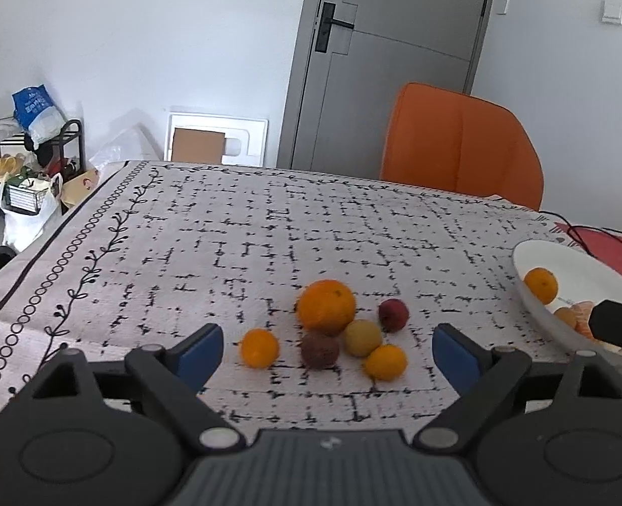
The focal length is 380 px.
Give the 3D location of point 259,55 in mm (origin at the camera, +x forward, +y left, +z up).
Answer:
(1484, 239, 869)

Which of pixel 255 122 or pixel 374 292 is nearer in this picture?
pixel 374 292

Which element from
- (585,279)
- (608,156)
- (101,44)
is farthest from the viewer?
(101,44)

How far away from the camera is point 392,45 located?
150.4 centimetres

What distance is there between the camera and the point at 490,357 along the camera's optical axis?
0.097 meters

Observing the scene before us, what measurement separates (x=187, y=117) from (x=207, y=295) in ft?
5.026

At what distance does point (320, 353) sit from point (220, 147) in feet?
5.121

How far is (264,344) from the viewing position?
0.748ft

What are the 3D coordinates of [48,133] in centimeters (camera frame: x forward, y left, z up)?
(134.2, 121.1, 53.0)

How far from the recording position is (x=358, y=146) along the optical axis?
1.749 meters

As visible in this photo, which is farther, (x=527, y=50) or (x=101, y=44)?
(x=101, y=44)

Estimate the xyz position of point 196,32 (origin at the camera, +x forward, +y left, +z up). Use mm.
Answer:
(1396, 518, 964)

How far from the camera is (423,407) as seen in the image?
0.222 m

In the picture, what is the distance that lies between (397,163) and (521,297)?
0.463 meters

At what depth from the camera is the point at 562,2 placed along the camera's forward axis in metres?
0.926

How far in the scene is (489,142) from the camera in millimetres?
835

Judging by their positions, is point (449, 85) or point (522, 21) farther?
point (449, 85)

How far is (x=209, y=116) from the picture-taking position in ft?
5.225

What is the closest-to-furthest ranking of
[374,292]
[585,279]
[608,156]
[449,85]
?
[374,292] < [585,279] < [608,156] < [449,85]

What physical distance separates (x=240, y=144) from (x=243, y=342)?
5.145ft

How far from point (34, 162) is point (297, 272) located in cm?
178.7

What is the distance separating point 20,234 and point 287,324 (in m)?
1.624

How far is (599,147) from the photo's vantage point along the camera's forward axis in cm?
88.5
